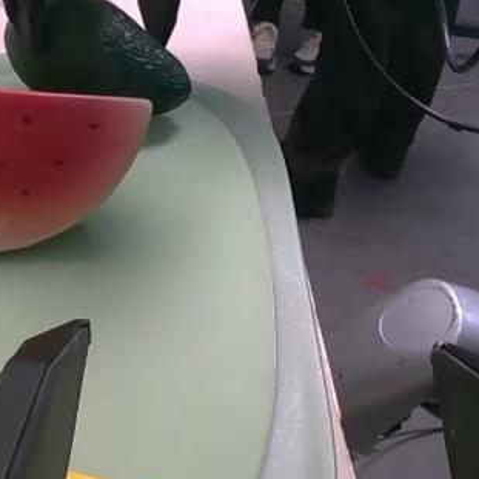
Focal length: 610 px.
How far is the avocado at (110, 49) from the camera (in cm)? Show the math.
Actual span ~ 9.1 cm
Endpoints: (7, 30), (181, 63)
Span in the image = sqrt((181 - 7)**2 + (63 - 30)**2) = 177 px
Distance from the camera = focal length * actual span / span in the image = 610 * 9.1 / 177 = 31.4 cm
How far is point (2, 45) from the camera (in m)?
0.375
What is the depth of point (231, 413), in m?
0.218
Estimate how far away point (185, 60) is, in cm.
41.2
